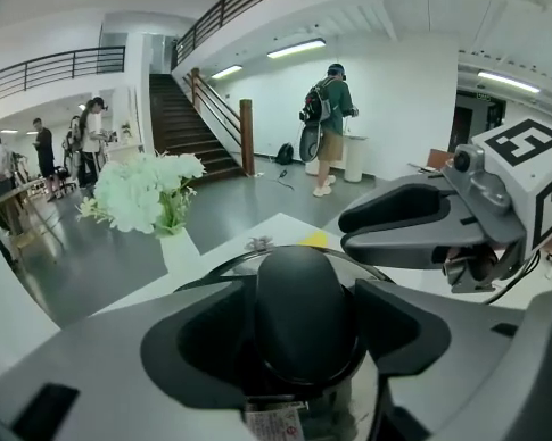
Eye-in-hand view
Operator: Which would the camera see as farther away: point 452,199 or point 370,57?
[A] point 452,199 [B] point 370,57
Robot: B
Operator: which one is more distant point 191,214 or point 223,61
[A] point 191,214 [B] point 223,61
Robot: B
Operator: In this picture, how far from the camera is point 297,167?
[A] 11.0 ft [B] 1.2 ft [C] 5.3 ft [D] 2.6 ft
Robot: A
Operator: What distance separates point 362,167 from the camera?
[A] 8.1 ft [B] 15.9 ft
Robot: A
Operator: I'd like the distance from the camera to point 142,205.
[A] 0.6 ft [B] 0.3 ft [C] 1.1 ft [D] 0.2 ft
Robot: A
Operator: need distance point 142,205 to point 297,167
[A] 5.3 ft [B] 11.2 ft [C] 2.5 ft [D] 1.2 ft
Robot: B
